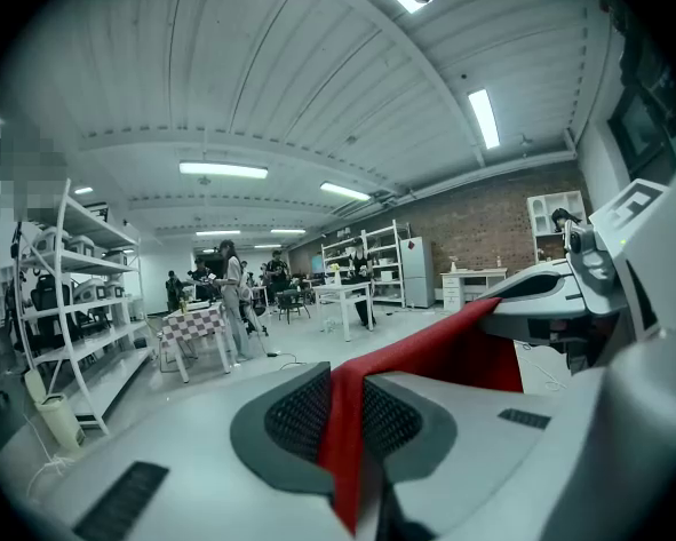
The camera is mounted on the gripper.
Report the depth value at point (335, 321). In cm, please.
Estimated at 353.6 cm.
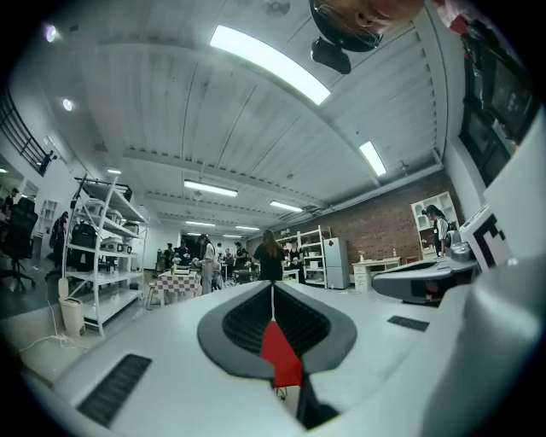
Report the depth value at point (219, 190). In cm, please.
Estimated at 286.1 cm.
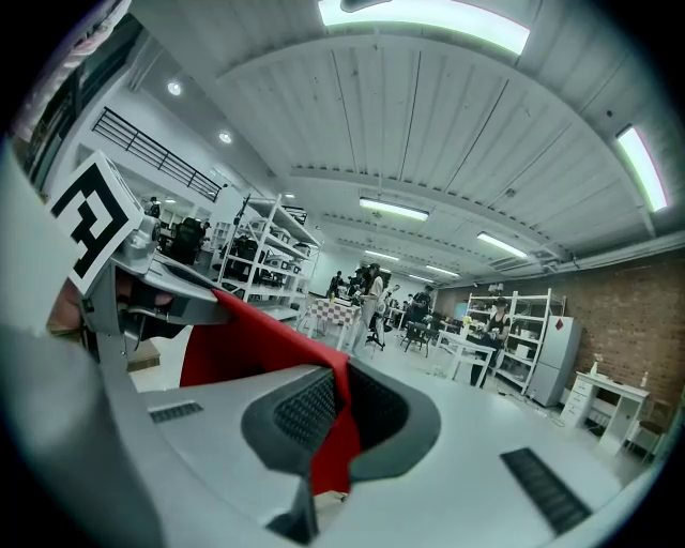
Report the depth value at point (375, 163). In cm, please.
Estimated at 218.8 cm.
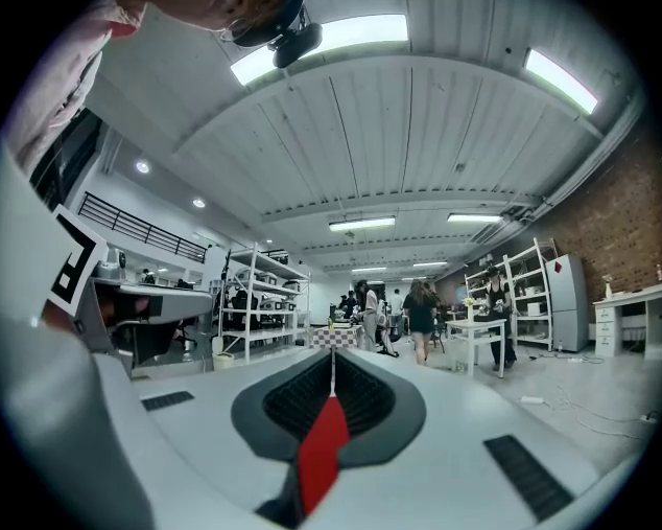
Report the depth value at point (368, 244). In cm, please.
Estimated at 457.3 cm.
